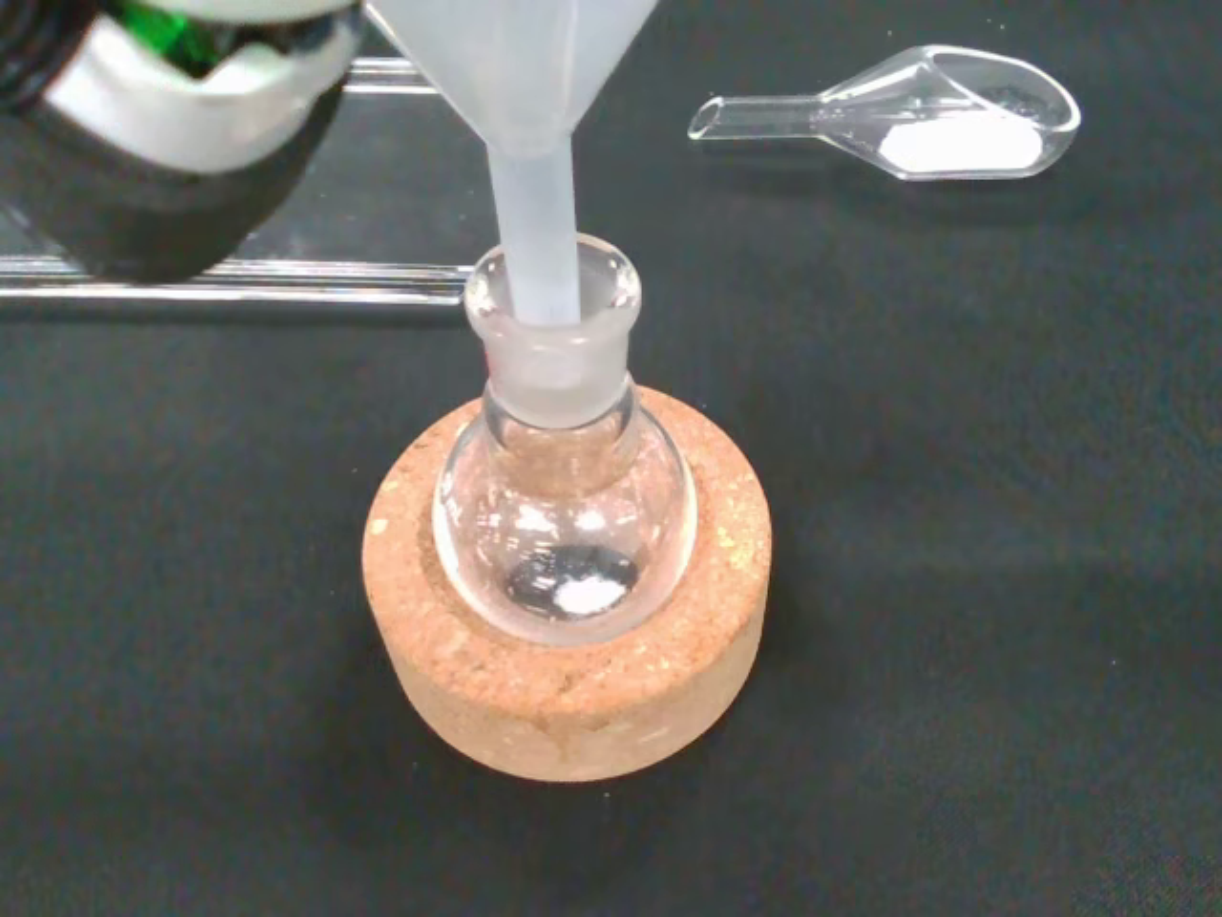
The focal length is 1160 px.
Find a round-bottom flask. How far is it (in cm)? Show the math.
Location: (566, 495)
Edge pixels: (447, 460), (659, 427)
Size in pixels = sqrt((659 - 447)**2 + (460 - 427)**2) = 215 px
Actual size ~ 3.9 cm
Depth = focal length * actual size / size in pixels = 1160 * 3.9 / 215 = 21.0 cm
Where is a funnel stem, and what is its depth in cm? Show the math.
Location: (531, 186)
Edge pixels: (500, 238), (574, 230)
Size in pixels = sqrt((574 - 500)**2 + (238 - 230)**2) = 74 px
Actual size ~ 1.0 cm
Depth = focal length * actual size / size in pixels = 1160 * 1.0 / 74 = 15.7 cm
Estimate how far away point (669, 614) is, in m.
0.209
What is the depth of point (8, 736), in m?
0.230
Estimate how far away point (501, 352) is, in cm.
18.1
